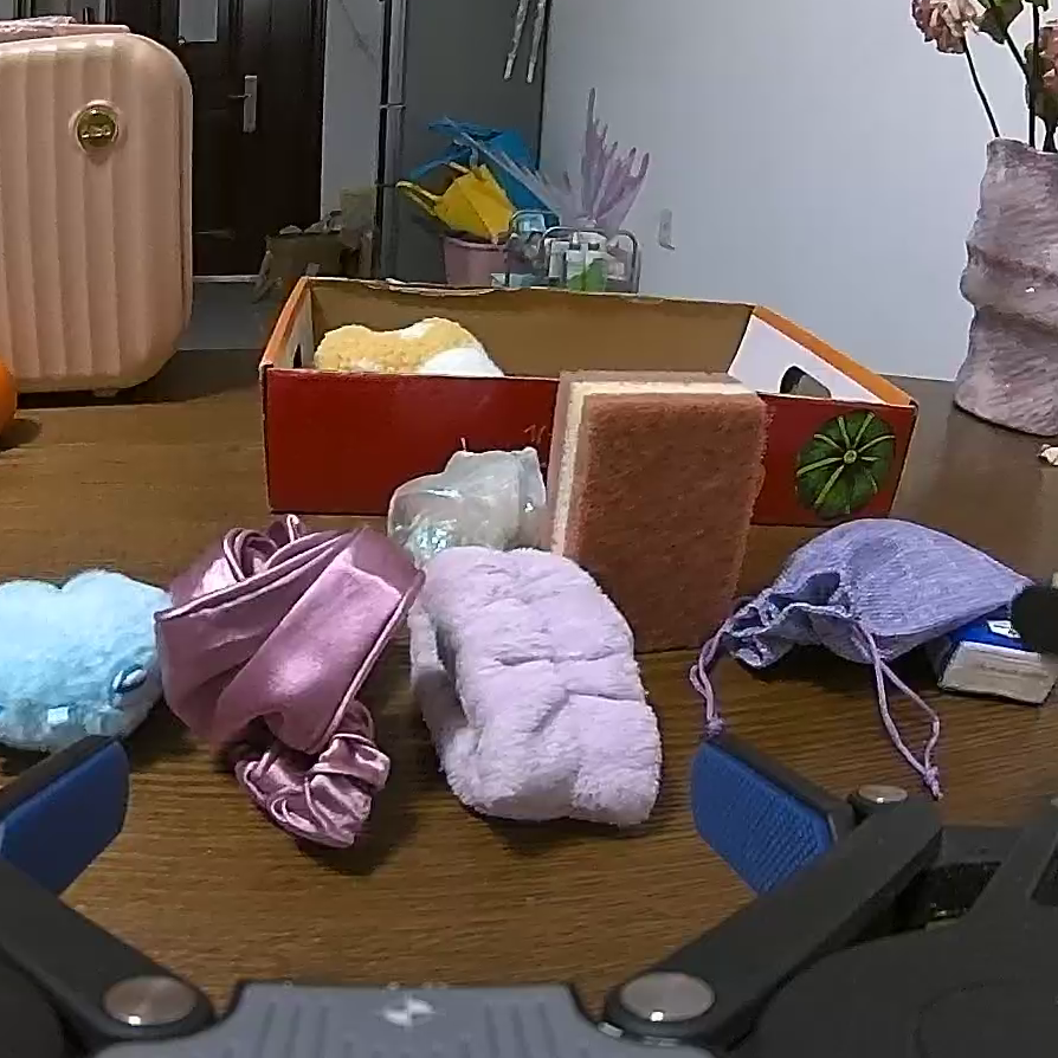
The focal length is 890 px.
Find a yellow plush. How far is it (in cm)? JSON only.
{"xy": [432, 344], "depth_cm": 49.9}
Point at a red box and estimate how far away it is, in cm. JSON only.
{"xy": [347, 442], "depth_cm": 39.7}
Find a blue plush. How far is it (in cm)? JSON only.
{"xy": [38, 665], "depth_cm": 24.1}
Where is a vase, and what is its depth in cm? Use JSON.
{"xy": [1044, 223], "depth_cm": 54.4}
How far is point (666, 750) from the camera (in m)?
0.271
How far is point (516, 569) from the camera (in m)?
0.284
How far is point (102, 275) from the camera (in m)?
0.507
